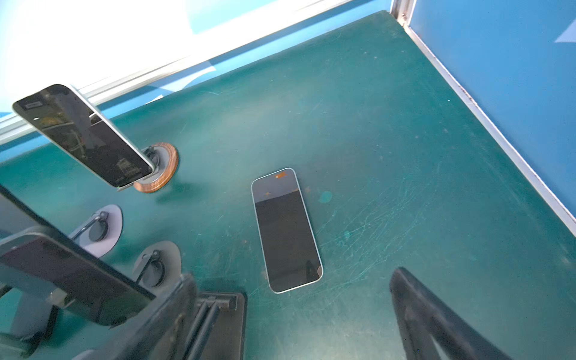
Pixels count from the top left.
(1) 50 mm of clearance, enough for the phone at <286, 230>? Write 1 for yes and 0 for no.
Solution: 0
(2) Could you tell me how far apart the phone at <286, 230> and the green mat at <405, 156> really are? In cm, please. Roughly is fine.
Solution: About 19 cm apart.
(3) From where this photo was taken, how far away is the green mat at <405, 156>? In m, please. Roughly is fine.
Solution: 0.28 m.
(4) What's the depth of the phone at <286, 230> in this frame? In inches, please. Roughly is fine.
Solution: The phone at <286, 230> sits about 11 in away.
